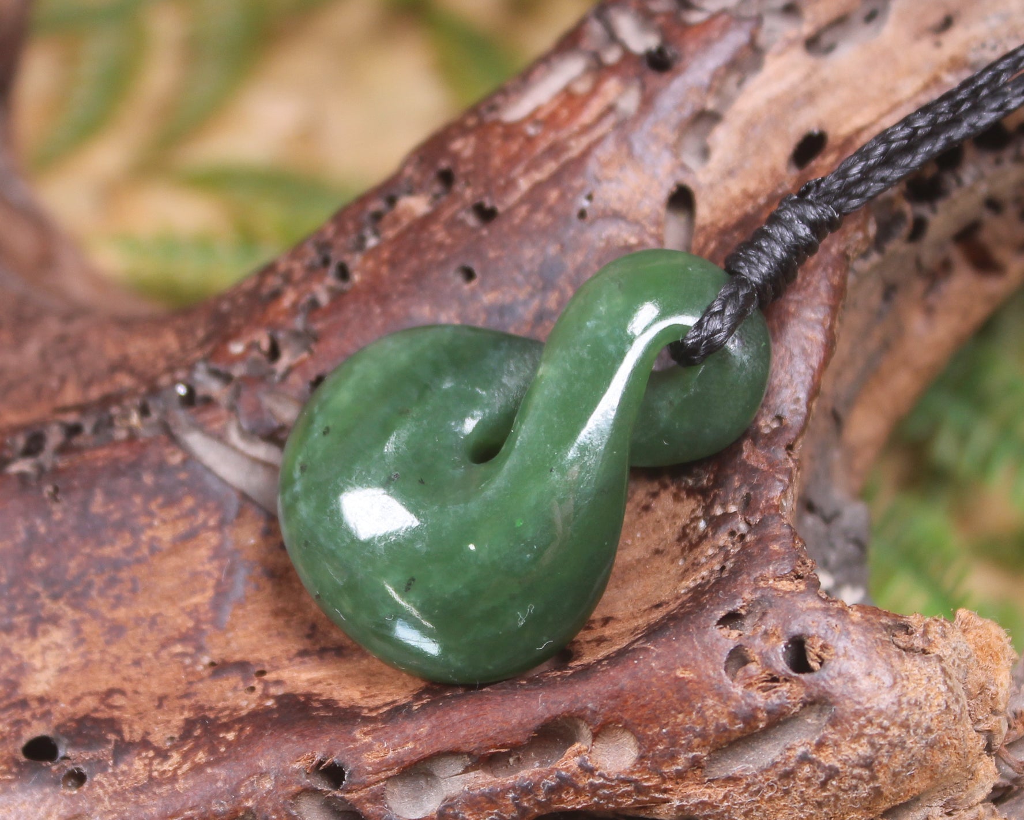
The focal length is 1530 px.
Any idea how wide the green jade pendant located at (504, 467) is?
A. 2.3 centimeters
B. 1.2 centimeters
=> A.
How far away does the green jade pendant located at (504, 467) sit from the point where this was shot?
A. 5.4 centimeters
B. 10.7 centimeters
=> B.
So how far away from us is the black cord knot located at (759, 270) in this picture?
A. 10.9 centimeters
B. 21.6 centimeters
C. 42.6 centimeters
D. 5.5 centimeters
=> A.
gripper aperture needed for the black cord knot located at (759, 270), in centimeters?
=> 0.5 centimeters
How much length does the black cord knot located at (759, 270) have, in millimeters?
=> 15 millimeters
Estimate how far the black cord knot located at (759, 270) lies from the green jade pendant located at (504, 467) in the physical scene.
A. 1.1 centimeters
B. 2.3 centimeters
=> B.
